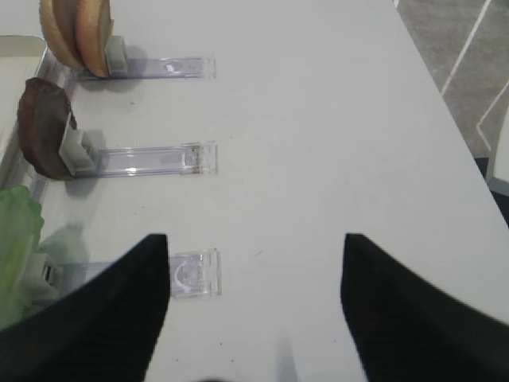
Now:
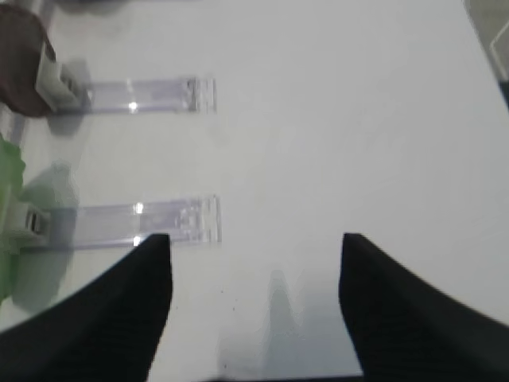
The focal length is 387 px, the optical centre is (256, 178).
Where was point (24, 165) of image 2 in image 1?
[43, 221]
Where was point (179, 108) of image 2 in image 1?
[184, 171]
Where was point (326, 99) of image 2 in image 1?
[317, 163]
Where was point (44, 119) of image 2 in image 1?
[63, 183]
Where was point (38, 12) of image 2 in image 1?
[64, 88]
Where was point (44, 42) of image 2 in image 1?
[69, 112]
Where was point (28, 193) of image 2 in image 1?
[43, 249]
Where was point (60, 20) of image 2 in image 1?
[81, 96]
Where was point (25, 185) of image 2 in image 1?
[41, 242]
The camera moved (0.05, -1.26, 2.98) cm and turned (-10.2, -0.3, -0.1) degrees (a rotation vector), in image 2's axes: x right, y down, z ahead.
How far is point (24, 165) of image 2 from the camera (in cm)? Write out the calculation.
Same point in image 1: (43, 221)
Lens distortion: small
Without the rotation = (43, 221) rotated by (10.2, 0.3, 0.1) degrees = (46, 151)
Parallax in x = 46 − 24 = 22 px
Pixels from centre = 46 − 256 = -210 px
Depth = (focal length × move right − pixels from centre × move ahead) / parallax = (387 × 0.05 − (-210) × 2.98) / 22 = (19.35 − (-625.8)) / 22 = 645.15 / 22 = 29.3 cm
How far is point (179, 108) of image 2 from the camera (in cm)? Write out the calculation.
Same point in image 1: (184, 171)
Lens distortion: small
Without the rotation = (184, 171) rotated by (10.2, 0.3, 0.1) degrees = (185, 101)
Parallax in y = 101 − 108 = -7 px, too small to triangulate
Estimated depth ≈ 35.4 cm
